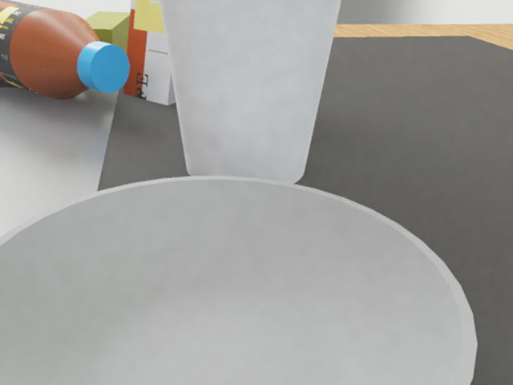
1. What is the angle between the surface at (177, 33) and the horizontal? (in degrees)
83 deg
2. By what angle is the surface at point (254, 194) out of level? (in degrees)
62 deg
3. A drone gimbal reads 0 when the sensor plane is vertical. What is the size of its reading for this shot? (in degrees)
26 deg
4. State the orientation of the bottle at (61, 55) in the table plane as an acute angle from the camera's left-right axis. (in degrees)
38 deg
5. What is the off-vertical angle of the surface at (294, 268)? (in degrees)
52 deg
